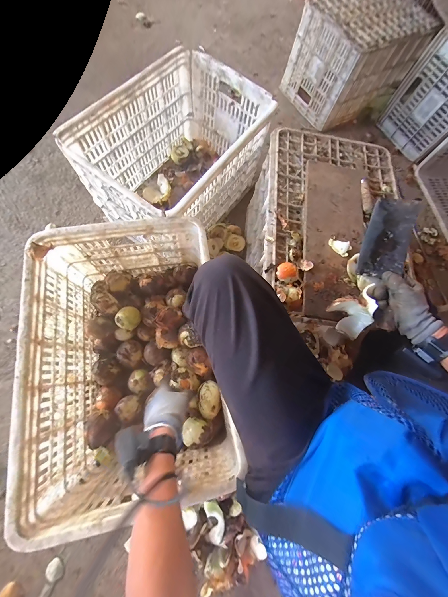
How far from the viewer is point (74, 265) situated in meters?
0.538

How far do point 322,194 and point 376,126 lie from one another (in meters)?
0.894

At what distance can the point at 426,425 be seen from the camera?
0.886 feet

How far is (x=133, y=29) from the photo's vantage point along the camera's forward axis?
97.3cm

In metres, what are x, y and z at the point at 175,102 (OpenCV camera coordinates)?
(-0.156, -0.637, 0.723)

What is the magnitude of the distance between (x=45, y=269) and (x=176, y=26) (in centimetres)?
128.8

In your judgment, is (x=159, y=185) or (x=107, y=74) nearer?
(x=159, y=185)

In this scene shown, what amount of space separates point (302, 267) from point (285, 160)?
11.40 inches

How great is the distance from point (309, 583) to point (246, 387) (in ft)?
0.640

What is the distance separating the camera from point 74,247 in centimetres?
48.7

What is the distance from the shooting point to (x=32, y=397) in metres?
0.373

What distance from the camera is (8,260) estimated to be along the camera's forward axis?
2.193 feet

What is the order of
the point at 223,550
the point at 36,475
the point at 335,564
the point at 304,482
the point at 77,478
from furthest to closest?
the point at 223,550, the point at 77,478, the point at 36,475, the point at 304,482, the point at 335,564

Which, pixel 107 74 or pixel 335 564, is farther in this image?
pixel 107 74

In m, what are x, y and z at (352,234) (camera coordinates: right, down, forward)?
(0.279, -0.138, 0.482)

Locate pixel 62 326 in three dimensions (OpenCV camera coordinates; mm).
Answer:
(-344, 60, 475)

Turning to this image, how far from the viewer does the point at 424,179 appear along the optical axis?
0.963 meters

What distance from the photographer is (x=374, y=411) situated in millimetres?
282

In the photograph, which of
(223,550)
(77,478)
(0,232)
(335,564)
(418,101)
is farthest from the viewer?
(418,101)

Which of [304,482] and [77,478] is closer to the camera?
[304,482]

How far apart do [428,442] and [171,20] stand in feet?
5.370

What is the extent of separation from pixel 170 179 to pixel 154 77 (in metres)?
0.267

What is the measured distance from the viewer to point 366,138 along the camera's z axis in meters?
1.007
